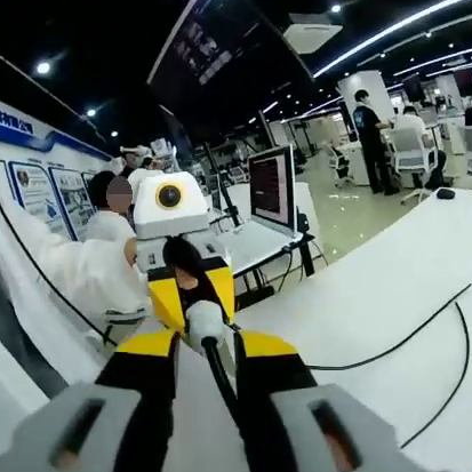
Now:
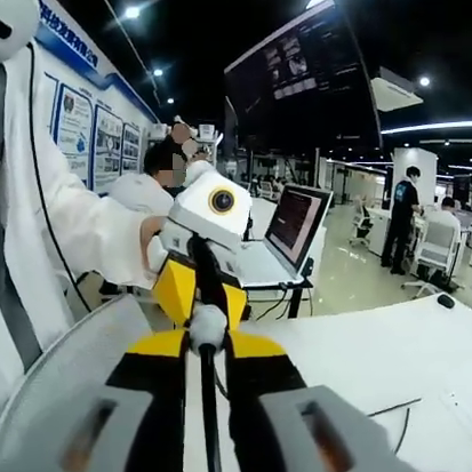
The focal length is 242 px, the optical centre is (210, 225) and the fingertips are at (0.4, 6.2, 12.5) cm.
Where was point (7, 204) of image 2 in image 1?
[5, 280]
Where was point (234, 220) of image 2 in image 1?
[191, 205]
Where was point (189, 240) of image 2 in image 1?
[163, 248]
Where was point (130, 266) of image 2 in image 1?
[132, 288]
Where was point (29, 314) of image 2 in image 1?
[60, 373]
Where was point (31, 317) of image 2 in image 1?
[63, 374]
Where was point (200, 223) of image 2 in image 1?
[164, 226]
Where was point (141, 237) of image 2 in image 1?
[128, 262]
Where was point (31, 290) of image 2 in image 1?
[56, 352]
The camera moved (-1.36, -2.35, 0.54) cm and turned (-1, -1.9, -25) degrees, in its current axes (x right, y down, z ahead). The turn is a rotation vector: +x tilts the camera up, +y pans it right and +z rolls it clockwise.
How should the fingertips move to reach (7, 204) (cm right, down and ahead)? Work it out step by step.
Same point in image 1: (5, 280)
Lens distortion: too large to triangulate
Estimated depth ≈ 18.2 cm
Right of the camera ≈ -20.8 cm
Down from the camera ≈ -2.2 cm
From the fingertips = (right, down, depth) - fingertips = (-20.8, -2.2, 18.2) - (0.4, 6.2, 12.5) = (-21.2, -8.4, 5.7) cm
Between the fingers? no
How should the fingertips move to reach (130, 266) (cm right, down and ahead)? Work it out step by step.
Same point in image 1: (132, 288)
Lens distortion: too large to triangulate
Estimated depth ≈ 29.9 cm
Right of the camera ≈ -10.3 cm
Down from the camera ≈ 5.4 cm
From the fingertips = (right, down, depth) - fingertips = (-10.3, 5.4, 29.9) - (0.4, 6.2, 12.5) = (-10.7, -0.8, 17.4) cm
Between the fingers? no
